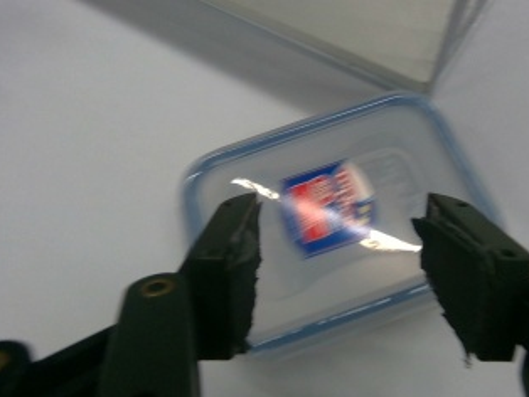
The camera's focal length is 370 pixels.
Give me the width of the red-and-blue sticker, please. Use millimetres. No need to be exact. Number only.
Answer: 39
